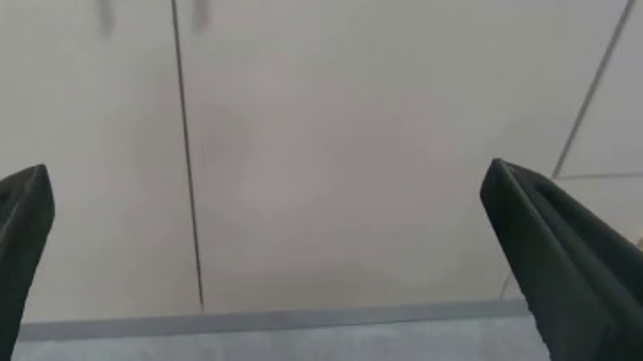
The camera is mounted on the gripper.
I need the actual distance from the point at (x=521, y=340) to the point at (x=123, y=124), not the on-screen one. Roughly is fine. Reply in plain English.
The real-world distance between the point at (x=521, y=340) and the point at (x=123, y=124) is approximately 27 in.

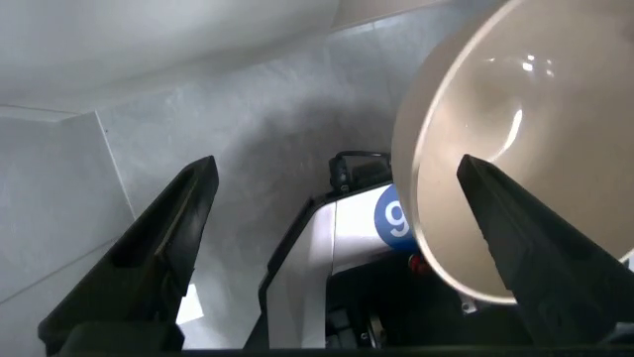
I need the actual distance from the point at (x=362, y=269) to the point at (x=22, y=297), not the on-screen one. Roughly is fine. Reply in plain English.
The real-world distance between the point at (x=362, y=269) and the point at (x=22, y=297) is approximately 17 in.

